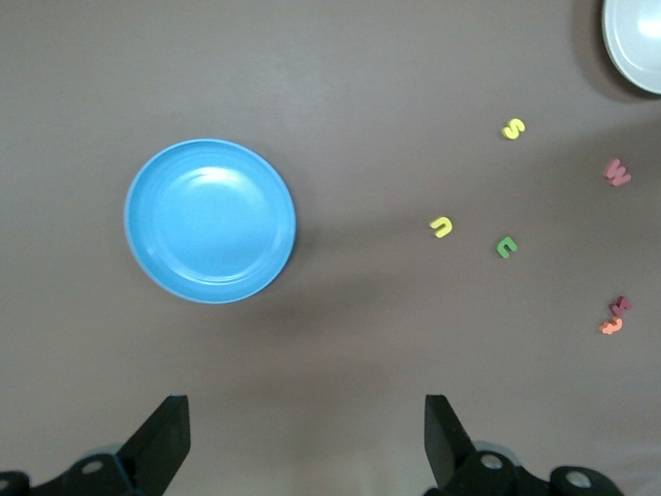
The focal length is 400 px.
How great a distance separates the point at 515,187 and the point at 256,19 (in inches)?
14.91

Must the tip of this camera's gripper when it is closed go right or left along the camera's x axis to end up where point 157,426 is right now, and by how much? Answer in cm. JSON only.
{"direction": "left", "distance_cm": 4.5}

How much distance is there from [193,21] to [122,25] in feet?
0.256

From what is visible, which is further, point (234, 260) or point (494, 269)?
point (494, 269)

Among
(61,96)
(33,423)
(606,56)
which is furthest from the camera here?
(33,423)

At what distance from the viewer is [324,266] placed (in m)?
0.524

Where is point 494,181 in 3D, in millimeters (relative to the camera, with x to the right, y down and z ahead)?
(208, -92, 517)

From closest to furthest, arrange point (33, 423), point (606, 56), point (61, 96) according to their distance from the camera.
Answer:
1. point (61, 96)
2. point (606, 56)
3. point (33, 423)

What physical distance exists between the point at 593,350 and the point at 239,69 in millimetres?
622

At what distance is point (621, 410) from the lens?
2.016 feet

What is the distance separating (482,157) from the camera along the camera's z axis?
20.02 inches

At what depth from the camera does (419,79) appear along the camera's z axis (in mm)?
480

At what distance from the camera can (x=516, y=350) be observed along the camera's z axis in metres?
0.576

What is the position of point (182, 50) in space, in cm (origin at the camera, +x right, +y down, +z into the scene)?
(-17.2, -23.0, 45.2)

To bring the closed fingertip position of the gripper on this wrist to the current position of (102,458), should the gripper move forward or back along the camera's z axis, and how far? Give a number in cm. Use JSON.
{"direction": "back", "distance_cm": 5.9}

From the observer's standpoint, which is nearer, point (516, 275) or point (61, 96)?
point (61, 96)

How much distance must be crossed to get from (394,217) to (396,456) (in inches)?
14.25

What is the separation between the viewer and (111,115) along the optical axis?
0.461 meters

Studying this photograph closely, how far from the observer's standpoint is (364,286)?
53.5 cm

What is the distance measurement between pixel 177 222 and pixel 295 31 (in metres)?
0.265

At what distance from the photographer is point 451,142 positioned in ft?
1.643

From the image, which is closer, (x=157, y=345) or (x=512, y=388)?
(x=157, y=345)

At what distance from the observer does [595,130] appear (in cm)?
51.2

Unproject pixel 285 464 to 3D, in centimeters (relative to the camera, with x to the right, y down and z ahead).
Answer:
(-7.1, 31.3, 58.7)

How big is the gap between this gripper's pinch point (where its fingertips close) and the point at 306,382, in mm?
414

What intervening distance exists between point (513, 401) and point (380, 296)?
269 millimetres

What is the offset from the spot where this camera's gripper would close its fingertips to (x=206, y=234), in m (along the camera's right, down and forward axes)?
(-0.148, -0.085, 0.332)
